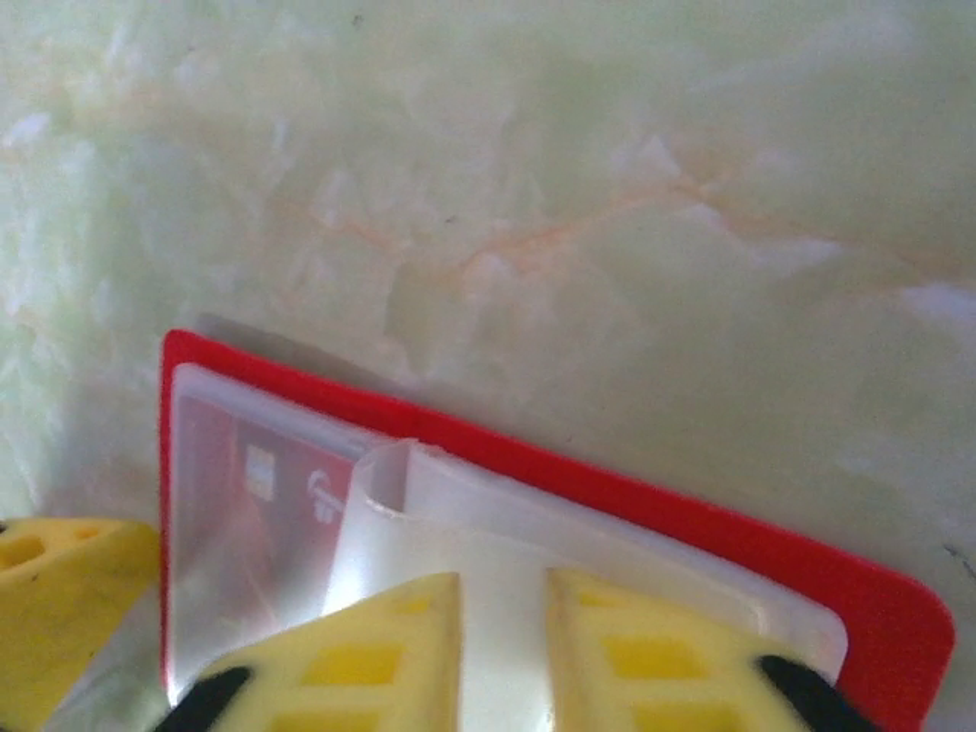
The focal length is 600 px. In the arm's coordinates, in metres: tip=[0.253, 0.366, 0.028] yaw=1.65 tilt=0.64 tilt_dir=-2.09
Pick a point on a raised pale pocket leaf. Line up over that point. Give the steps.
Raised pale pocket leaf: pixel (458, 517)
Where the gripper would land: (521, 584)
Offset right in the picture ≈ -0.012 m
Offset up in the picture ≈ 0.010 m
Picture right, in the arm's axes = (cos(yaw), sin(yaw)) = (cos(1.65), sin(1.65)) = (-0.079, 0.997)
Picture up, in the arm's axes = (-sin(yaw), cos(yaw)) = (-0.997, -0.079)
Move = offset right × picture right + offset up × picture up = -0.012 × (-0.079, 0.997) + 0.010 × (-0.997, -0.079) = (-0.009, -0.013) m
New position = tip + move = (0.253, 0.366) + (-0.009, -0.013) = (0.244, 0.353) m
Length of the move = √((-0.009)² + (-0.013)²) = 0.016 m
Lined up already (within 0.02 m)? 0.016 < 0.02, so yes
